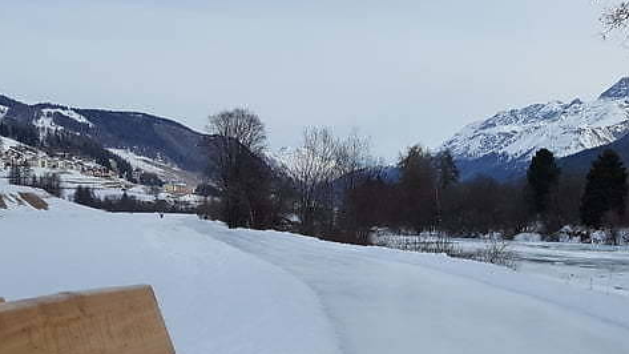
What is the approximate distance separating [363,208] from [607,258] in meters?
20.7

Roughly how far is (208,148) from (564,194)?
3489 cm

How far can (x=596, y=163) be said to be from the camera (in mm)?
66060

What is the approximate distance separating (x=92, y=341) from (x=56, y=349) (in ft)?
1.00

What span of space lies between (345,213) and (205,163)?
19.9m

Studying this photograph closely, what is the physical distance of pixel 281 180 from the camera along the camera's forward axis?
6805 centimetres

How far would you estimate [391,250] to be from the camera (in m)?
22.5

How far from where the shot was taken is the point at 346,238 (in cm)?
4585

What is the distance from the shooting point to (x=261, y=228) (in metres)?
59.3

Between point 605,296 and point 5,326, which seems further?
point 605,296

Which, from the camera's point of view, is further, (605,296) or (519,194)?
(519,194)

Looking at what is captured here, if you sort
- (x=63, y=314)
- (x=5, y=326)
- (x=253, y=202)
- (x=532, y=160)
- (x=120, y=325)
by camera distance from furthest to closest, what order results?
(x=532, y=160)
(x=253, y=202)
(x=120, y=325)
(x=63, y=314)
(x=5, y=326)

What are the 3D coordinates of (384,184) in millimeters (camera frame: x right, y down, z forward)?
(6679, 677, 69292)

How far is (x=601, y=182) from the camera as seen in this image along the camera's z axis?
6401 cm

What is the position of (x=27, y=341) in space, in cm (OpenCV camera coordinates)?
(-74, 42, 194)

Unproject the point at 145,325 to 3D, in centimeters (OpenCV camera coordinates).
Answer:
(-70, 62, 311)

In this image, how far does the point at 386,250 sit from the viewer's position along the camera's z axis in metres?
22.5

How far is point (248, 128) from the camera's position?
72.1 meters

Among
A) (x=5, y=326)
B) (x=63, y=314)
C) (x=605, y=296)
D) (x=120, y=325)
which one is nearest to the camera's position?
(x=5, y=326)

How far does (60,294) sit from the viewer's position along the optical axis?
7.35 ft

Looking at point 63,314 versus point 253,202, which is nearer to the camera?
point 63,314

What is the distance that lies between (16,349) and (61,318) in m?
0.33

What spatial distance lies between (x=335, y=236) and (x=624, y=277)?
2392 centimetres
